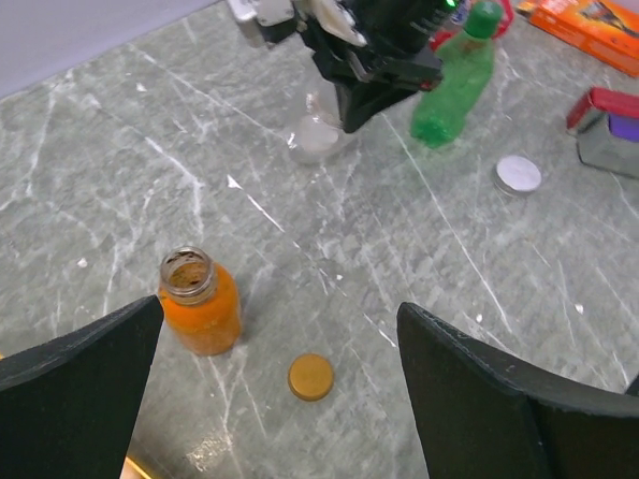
**If the green bottle at x=468, y=54 were moved to the other side of the orange bottle at x=199, y=292, which way would it travel in the picture, right or left?**
Left.

**To tow the orange bottle at x=199, y=292 farther from the green bottle at x=468, y=54, which way should the robot drag it, right or left?**
Left.

**If a banner gradually covered the image from the top down, which of the orange bottle at x=199, y=292 or the green bottle at x=468, y=54 would be hidden first?**
The green bottle.

**If the gripper was sweeping leftward in the camera view to line up with the green cap at x=484, y=16 and stopped now, which describes its error, stopped short or overshot?**
Overshot.

**If the centre marker had to be moved to sit on the green cap at x=484, y=16, should the marker go right or left?**
Right.

